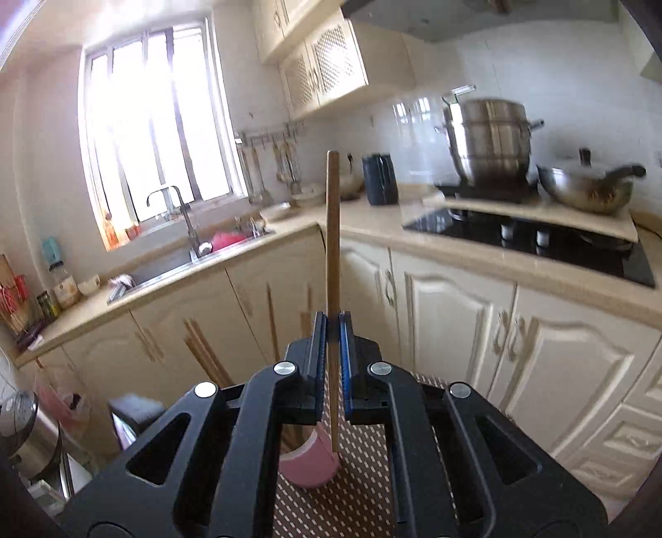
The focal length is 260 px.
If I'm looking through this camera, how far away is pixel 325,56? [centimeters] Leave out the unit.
98.4

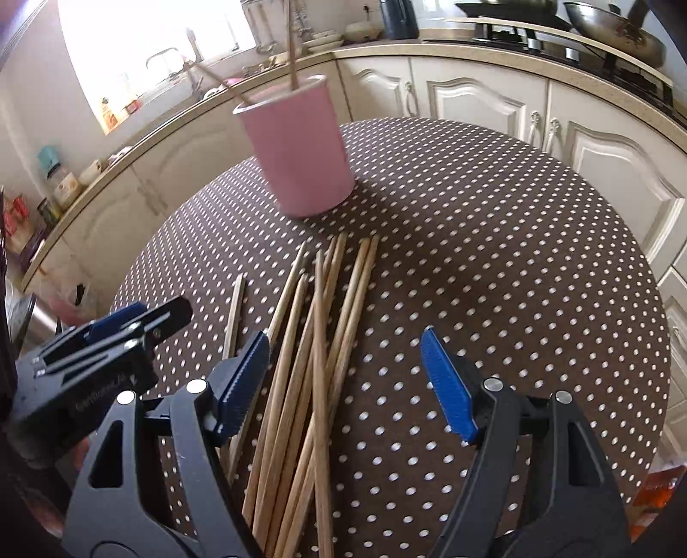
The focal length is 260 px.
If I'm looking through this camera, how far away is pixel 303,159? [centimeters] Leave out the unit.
19.8

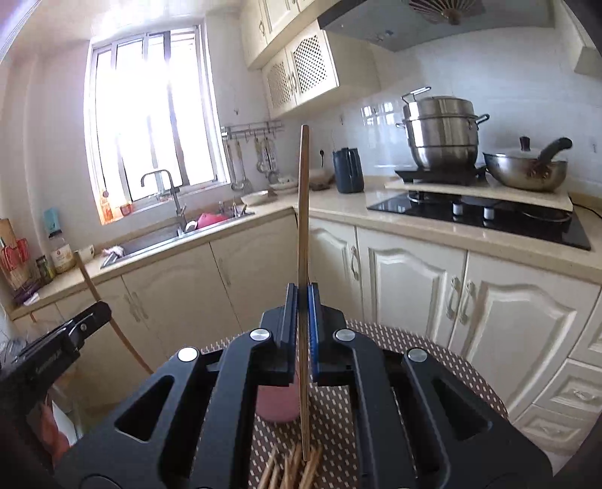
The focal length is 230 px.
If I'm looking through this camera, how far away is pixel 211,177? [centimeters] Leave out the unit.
153.5

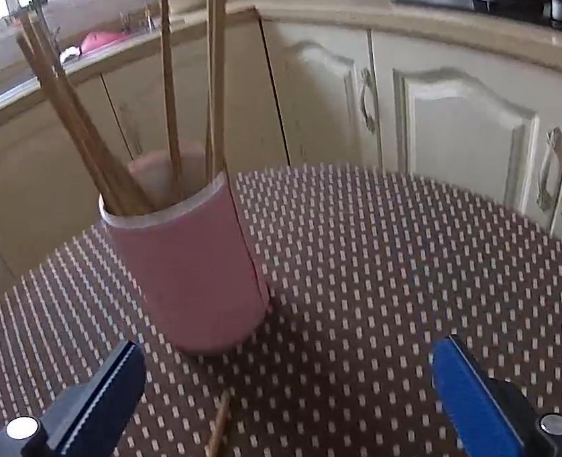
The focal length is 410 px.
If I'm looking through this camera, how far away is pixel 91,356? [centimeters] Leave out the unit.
28.2

